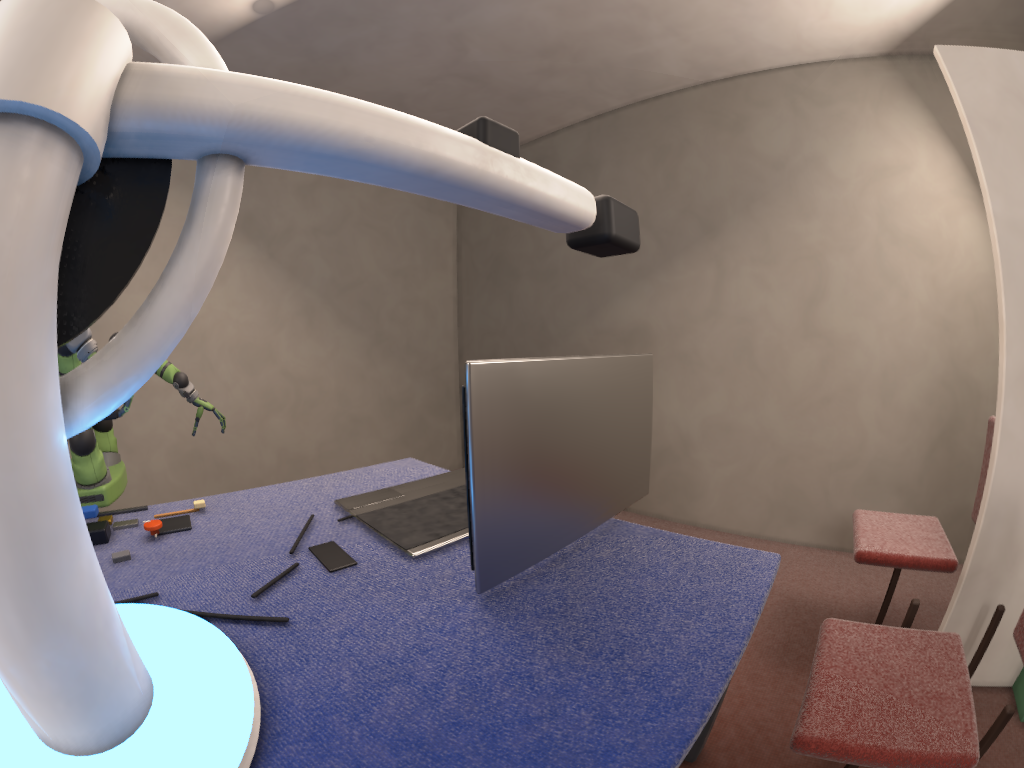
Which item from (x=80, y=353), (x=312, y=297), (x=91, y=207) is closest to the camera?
(x=91, y=207)

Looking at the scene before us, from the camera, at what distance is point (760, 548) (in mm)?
2139

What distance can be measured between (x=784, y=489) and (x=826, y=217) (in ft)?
5.605

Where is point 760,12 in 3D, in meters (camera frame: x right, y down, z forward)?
(1.402, -2.097, 1.331)

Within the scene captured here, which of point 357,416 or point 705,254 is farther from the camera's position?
point 357,416

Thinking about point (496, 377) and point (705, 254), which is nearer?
point (496, 377)

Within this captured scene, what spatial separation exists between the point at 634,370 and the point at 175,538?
149.3 centimetres

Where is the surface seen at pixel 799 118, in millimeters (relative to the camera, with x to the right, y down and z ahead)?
(1843, -1702, 1793)

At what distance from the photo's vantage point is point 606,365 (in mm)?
1069

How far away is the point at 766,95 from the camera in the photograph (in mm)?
1904

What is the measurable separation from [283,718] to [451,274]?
408.7cm

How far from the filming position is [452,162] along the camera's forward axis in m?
0.711

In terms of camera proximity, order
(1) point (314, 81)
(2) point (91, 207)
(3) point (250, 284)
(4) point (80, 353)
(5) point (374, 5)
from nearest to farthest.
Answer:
(2) point (91, 207) < (4) point (80, 353) < (5) point (374, 5) < (1) point (314, 81) < (3) point (250, 284)

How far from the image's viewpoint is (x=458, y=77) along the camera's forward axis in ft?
7.570

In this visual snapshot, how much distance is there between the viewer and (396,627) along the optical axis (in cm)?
66.9

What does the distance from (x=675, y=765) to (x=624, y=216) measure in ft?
4.367

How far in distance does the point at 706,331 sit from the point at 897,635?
215.9cm

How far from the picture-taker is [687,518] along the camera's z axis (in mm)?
2646

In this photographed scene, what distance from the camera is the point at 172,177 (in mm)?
2081

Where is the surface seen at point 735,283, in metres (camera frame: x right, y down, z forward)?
(1.425, -0.641, 2.308)

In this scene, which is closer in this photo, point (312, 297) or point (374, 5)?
point (374, 5)

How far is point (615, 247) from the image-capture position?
121.4cm

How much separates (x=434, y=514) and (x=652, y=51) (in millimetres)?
2874
